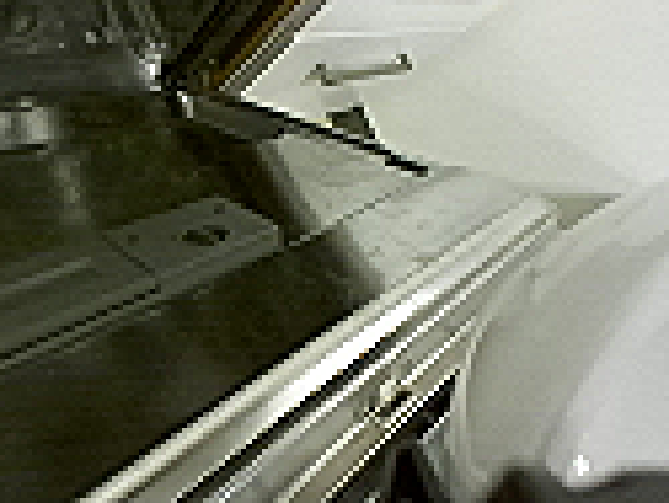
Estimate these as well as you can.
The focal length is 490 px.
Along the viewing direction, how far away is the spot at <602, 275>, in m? About 0.123 meters
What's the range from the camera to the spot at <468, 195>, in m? About 0.386 meters
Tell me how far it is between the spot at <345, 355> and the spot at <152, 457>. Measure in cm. About 9.4 centimeters
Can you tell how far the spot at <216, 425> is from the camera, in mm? About 193 millimeters
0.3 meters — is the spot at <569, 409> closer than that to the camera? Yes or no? Yes
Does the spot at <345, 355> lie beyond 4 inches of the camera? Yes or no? Yes
